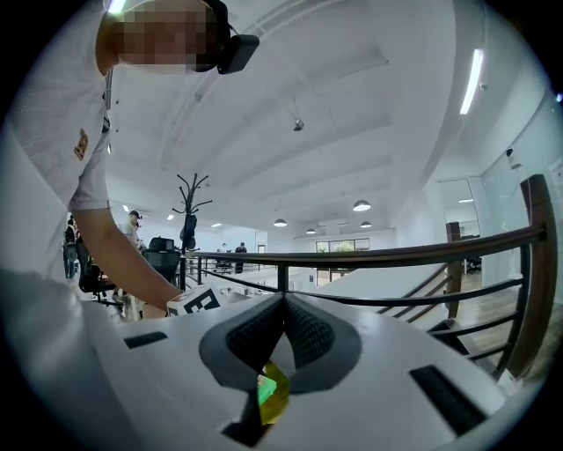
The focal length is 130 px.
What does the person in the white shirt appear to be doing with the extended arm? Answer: Reaching toward a black-and-white patterned object
Under 42 feet from the camera, the surface at (294, 224)? (Y/N) Answer: Y
How far into the scene is the black railing @ (370, 258), counting from the camera? (Unit: feet) Digits only. Answer: 1.7
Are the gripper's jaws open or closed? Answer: Nearly closed, tips together
What distance is the surface at (266, 216) from the camera at? (Unit: feet) Digits only. Answer: 26.3
whats closer to the camera the surface at (309, 111) or the surface at (280, 149) Answer: surface at (309, 111)
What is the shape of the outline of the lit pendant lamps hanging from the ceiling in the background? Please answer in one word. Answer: Dome
